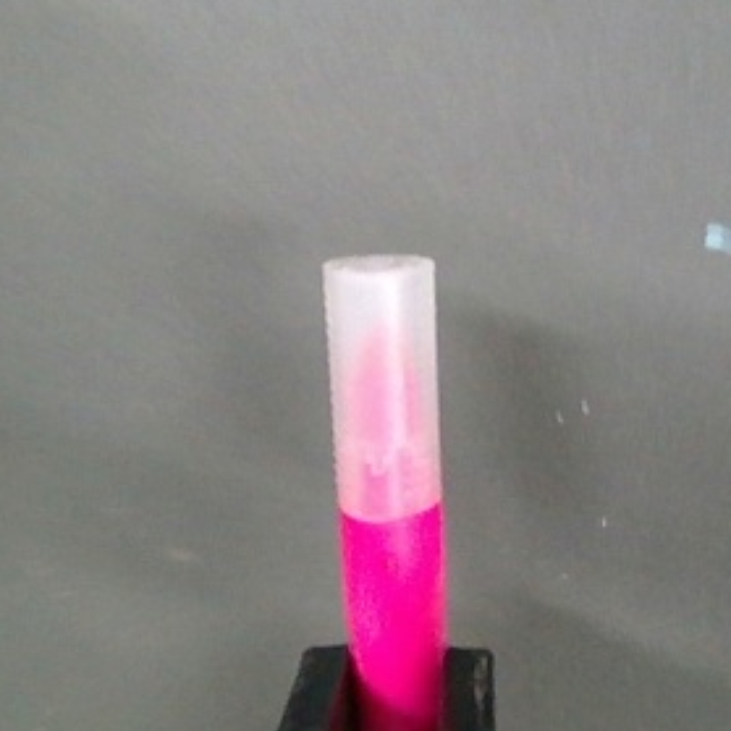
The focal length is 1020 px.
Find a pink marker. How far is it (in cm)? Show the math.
Pixel: (383, 339)
Edges: (349, 623), (443, 620)
Size in pixels = √((443 − 349)² + (623 − 620)²) = 94 px
Real size ≈ 1.4 cm
Depth = focal length × real size / size in pixels = 1020 × 1.4 / 94 = 15.2 cm
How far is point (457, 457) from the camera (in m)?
0.203
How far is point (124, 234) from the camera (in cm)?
19.6
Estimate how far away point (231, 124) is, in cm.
18.8
